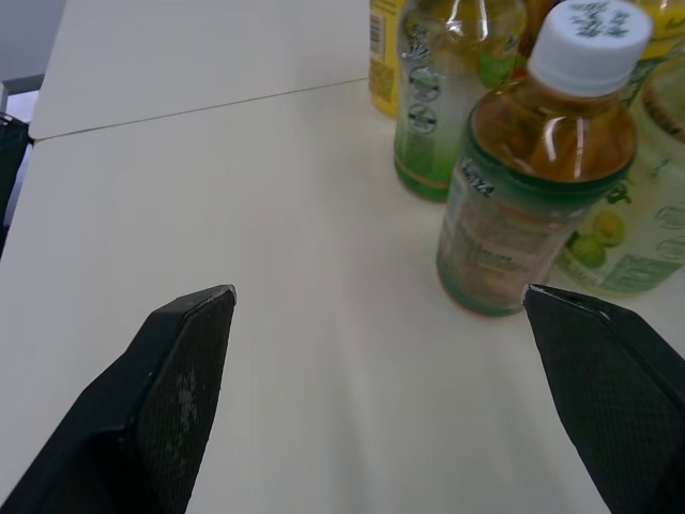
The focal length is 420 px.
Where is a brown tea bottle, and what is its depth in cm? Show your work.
Pixel: (524, 203)
Edges: (479, 101), (602, 196)
Size in the image = sqrt((602 - 479)^2 + (196 - 101)^2) = 155 px
Physical size ≈ 5.8 cm
Distance from the camera = focal length * physical size / size in the image = 420 * 5.8 / 155 = 15.7 cm
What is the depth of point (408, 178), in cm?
28.2
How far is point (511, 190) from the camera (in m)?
0.158
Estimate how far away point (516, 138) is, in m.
0.152
